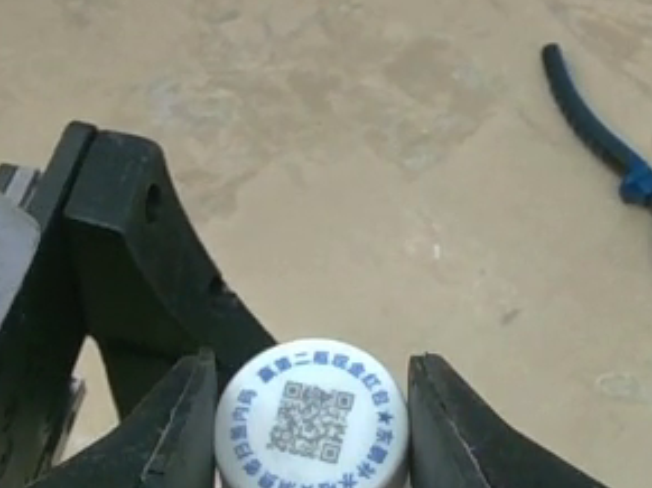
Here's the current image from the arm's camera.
Would you say point 187,276 sits under 30 centimetres away from the camera? Return a boolean.
Answer:
True
i need the depth for point 32,477
Measure in centimetres. No need to be exact.
Answer:
~19 centimetres
Tell me how far into the scene point 451,278 sits, measured from the camera. Measure in centimetres. No need to be exact.
Answer:
~51 centimetres
Pick the farther one: point 285,240 or point 3,415.
Answer:
Point 285,240
